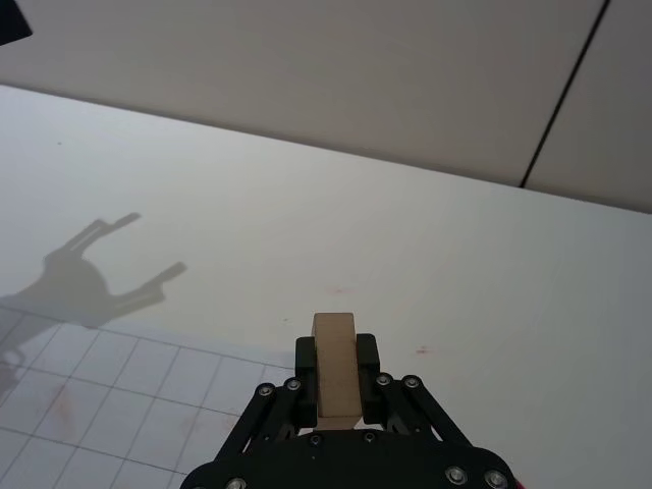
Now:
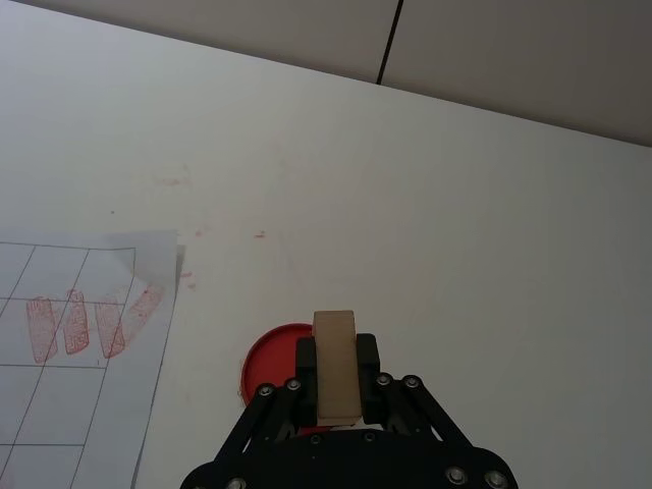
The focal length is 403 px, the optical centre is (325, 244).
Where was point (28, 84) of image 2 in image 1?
[211, 196]
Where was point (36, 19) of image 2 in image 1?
[217, 139]
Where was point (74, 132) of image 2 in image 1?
[248, 240]
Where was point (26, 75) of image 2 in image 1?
[210, 189]
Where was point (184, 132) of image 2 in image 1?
[340, 240]
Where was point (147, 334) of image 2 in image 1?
hidden
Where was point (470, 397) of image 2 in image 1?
out of view
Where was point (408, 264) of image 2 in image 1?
[575, 391]
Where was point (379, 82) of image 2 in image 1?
[523, 185]
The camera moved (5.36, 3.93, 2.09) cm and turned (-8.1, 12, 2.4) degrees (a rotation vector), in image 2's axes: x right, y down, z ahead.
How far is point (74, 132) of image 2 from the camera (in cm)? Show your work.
Match in image 1: (248, 240)
Lens distortion: small
With the camera's turn undone = (248, 240) rotated by (8.1, -12, -2.4) degrees = (153, 186)
Disparity in x = 153 − 74 = 79 px
Pixels from centre = 153 − 325 = -172 px
Depth = (focal length × move right − pixels from centre × move ahead) ÷ disparity = (403 × 5.36 − (-172) × 2.09) ÷ 79 = (2160.08 − (-359.48)) ÷ 79 = 2519.56 ÷ 79 = 31.9 cm
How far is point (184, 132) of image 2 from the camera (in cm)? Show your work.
Match in image 1: (340, 240)
Lens distortion: small
With the camera's turn undone = (340, 240) rotated by (8.1, -12, -2.4) degrees = (253, 183)
Disparity in x = 253 − 184 = 69 px
Pixels from centre = 253 − 325 = -72 px
Depth = (focal length × move right − pixels from centre × move ahead) ÷ disparity = (403 × 5.36 − (-72) × 2.09) ÷ 69 = (2160.08 − (-150.48)) ÷ 69 = 2310.56 ÷ 69 = 33.5 cm
